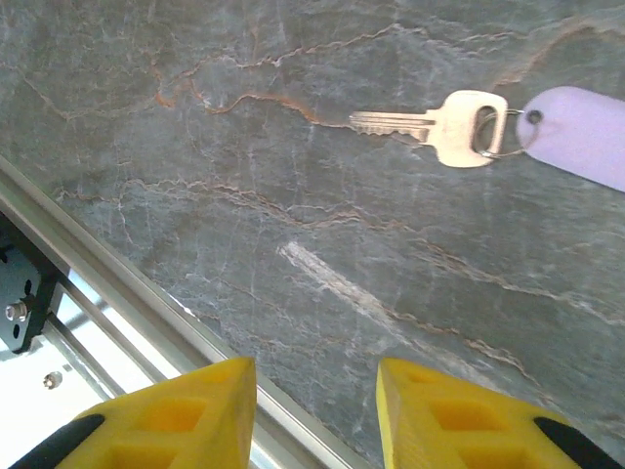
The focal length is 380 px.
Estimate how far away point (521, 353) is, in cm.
12.2
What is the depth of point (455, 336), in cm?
13.1
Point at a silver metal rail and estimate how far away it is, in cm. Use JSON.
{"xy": [291, 440], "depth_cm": 16.7}
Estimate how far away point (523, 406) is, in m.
0.067
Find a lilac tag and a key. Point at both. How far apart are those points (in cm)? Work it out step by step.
Lilac tag: at (580, 139), depth: about 11.0 cm
Key: at (445, 127), depth: about 12.8 cm
Difference across the image: about 3.4 cm
Depth difference = 12.8 - 11.0 = 1.8 cm
Distance = sqrt(difference across the image^2 + depth difference^2) = sqrt(3.4^2 + 1.8^2) = 3.8 cm
